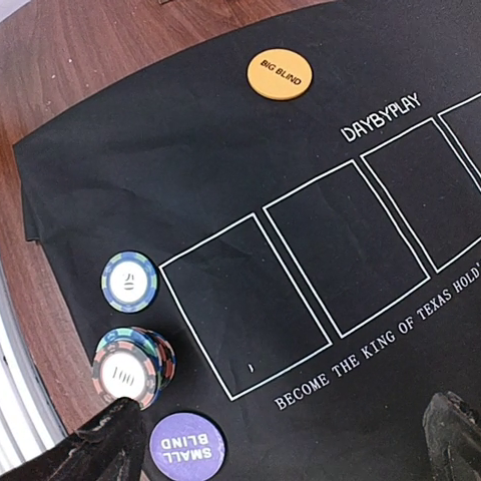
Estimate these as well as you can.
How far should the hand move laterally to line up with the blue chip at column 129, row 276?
Left: 9.8 cm.

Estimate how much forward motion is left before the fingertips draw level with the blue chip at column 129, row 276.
11.5 cm.

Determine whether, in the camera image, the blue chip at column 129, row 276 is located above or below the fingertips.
Above.

